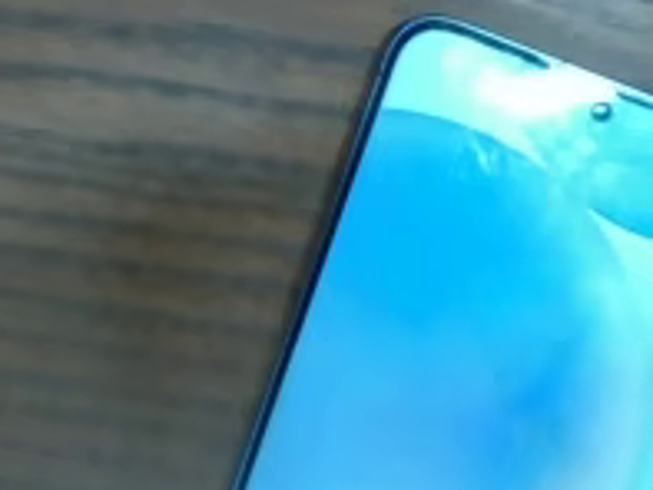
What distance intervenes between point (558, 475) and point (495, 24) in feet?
0.26

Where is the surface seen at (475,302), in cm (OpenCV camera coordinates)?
(2.6, 1.0, 18.5)

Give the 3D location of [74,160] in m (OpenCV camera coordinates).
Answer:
(-0.042, -0.014, 0.194)

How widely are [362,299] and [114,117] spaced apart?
52 mm

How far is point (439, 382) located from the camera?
188 mm

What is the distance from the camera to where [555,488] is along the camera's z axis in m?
0.19

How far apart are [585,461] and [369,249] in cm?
5.4

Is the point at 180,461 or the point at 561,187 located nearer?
the point at 561,187

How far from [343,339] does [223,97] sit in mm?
46

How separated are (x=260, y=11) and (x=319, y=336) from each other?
5.6 centimetres

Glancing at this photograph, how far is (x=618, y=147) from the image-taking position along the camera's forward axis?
0.588ft

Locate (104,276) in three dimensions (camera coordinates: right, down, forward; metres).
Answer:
(-0.038, 0.006, 0.197)

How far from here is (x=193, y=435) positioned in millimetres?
200

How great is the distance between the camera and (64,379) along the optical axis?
20.0cm

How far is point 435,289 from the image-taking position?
0.18 metres

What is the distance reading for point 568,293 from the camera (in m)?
0.18

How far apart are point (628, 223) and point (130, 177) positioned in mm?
86

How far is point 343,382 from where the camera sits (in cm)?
18.9

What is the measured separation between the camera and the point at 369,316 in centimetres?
18.7
